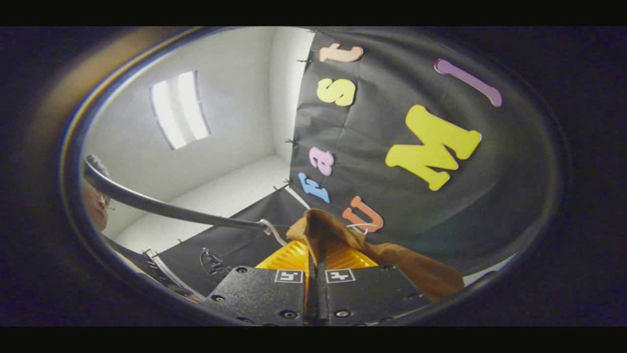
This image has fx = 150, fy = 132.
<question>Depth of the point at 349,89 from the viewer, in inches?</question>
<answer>18.5 inches</answer>
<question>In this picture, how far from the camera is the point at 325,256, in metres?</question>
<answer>0.101 metres</answer>
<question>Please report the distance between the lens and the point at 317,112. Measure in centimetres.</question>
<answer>68.1 centimetres</answer>
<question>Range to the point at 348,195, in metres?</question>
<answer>0.873 metres</answer>
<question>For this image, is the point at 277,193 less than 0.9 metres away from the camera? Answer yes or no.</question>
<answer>no</answer>
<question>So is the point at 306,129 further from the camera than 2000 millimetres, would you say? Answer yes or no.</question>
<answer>no</answer>
